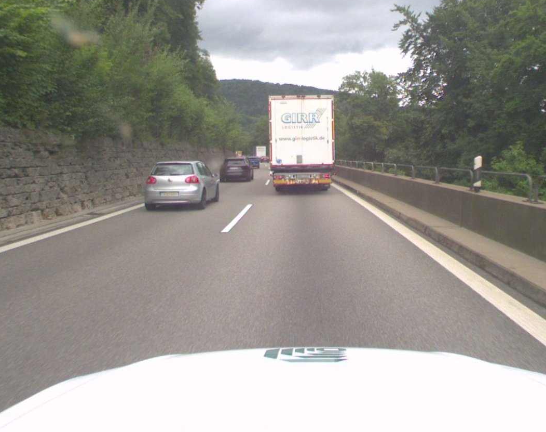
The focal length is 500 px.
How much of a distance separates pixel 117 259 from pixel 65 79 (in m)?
9.17

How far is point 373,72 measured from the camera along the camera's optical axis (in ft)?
190

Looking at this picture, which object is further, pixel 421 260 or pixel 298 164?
pixel 298 164

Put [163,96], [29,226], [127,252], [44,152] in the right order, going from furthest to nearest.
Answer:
1. [163,96]
2. [44,152]
3. [29,226]
4. [127,252]

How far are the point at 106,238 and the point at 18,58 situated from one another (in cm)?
517

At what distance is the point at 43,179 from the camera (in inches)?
508

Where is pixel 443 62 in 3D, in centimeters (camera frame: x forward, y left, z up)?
(3433, -1221, 1076)

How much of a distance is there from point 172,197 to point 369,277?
27.3ft

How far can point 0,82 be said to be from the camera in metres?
11.7

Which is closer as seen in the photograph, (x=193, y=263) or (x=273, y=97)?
(x=193, y=263)

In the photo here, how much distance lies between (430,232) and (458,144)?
23.4 metres

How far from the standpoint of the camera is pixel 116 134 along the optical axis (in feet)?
61.5

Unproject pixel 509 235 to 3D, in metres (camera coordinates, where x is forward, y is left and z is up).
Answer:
(7.46, -3.57, -0.27)

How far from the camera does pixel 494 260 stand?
648 cm

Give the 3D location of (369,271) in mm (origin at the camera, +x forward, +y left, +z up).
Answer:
(6724, -1284, -700)

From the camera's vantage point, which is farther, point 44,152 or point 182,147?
point 182,147

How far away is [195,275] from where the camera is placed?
6778mm

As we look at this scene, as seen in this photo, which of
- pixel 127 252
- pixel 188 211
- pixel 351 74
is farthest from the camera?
pixel 351 74

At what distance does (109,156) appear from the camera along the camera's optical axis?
17.8 meters

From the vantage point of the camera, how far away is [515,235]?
23.9 feet

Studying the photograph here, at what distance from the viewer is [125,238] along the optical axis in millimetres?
10021

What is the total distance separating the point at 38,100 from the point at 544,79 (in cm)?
2254

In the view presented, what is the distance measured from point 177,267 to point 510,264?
4.40 metres
